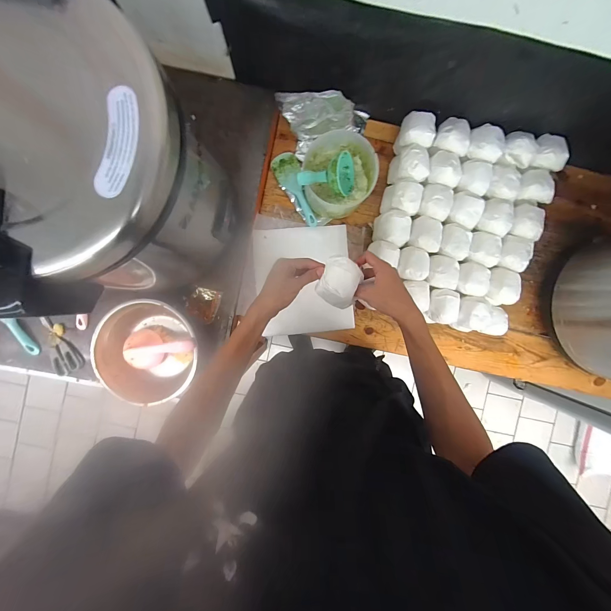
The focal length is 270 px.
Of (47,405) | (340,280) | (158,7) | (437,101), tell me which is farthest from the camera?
(47,405)

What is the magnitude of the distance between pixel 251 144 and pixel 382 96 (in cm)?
32.3

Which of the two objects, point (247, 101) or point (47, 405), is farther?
point (47, 405)

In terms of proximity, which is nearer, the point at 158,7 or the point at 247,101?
the point at 158,7

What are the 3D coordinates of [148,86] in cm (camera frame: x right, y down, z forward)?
(-18.3, -25.6, 32.0)

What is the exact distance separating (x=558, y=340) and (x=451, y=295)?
0.322m

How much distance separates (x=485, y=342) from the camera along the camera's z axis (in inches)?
28.87

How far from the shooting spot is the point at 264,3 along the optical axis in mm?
485

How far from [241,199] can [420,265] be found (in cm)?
45.3

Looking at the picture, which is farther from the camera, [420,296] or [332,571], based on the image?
[420,296]

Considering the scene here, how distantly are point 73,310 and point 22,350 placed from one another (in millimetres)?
463

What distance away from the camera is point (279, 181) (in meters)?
0.705

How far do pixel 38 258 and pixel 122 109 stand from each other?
200 mm

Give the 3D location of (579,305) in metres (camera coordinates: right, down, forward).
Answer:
(0.613, 0.001, 0.614)

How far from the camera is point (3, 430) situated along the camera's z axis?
1386 millimetres

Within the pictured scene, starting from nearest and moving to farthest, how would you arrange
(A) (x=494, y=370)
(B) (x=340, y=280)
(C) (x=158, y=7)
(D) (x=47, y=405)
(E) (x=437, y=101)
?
(B) (x=340, y=280) < (C) (x=158, y=7) < (E) (x=437, y=101) < (A) (x=494, y=370) < (D) (x=47, y=405)

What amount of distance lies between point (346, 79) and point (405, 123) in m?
0.167

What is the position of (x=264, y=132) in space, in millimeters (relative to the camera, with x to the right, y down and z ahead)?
(-99, -418, 665)

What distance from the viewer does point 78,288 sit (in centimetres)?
36.9

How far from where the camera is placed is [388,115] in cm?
68.5

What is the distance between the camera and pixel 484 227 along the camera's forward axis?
658mm

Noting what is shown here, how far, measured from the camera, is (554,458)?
146.5 centimetres

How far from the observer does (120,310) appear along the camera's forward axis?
0.618 meters
